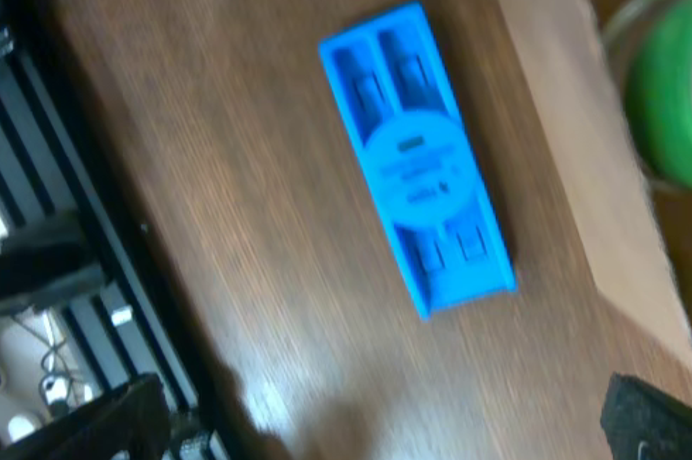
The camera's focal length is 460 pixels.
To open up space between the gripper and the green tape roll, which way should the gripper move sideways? left
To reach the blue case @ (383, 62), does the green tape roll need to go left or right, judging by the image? left
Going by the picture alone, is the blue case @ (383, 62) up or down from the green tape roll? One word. up
